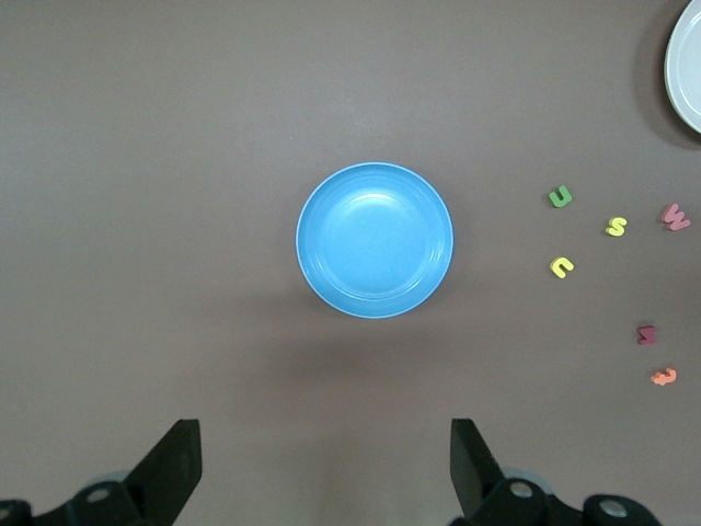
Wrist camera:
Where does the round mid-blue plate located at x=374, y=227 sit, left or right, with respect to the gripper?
right

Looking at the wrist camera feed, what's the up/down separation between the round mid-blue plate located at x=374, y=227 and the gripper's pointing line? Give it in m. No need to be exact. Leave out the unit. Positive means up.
+0.08

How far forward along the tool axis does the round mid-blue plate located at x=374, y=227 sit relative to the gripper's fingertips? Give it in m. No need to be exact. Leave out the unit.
0.39

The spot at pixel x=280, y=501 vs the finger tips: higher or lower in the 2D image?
lower

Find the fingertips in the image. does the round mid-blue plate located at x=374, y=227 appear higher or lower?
higher

